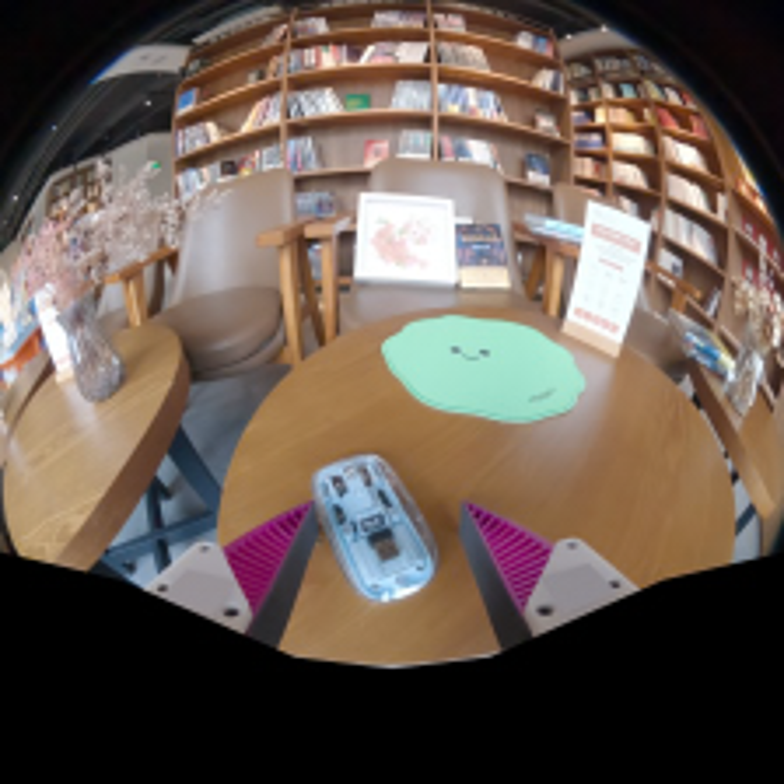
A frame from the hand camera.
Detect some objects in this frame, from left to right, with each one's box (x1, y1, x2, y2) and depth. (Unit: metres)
- brown leather chair: [154, 168, 322, 382], 0.788 m
- brown leather chair: [304, 158, 539, 340], 0.827 m
- white framed picture: [354, 192, 458, 287], 0.818 m
- green mouse pad: [382, 315, 584, 424], 0.341 m
- dark blue book: [455, 224, 511, 287], 0.823 m
- dark blue book: [525, 154, 550, 186], 1.408 m
- white sign stand: [564, 203, 651, 357], 0.316 m

